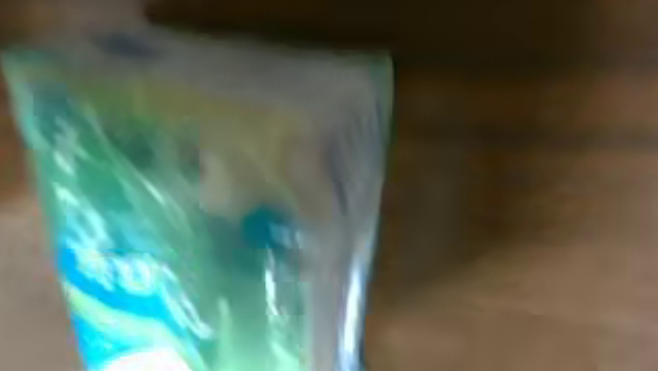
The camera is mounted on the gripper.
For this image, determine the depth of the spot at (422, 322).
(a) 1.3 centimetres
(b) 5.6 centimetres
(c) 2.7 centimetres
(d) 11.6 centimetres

d

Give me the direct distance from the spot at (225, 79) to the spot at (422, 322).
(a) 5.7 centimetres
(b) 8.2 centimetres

a

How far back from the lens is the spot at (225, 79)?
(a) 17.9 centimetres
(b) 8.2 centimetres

b

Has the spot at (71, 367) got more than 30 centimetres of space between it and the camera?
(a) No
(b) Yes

a

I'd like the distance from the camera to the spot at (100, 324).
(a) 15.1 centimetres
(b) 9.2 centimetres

b

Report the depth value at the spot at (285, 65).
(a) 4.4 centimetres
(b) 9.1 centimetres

b

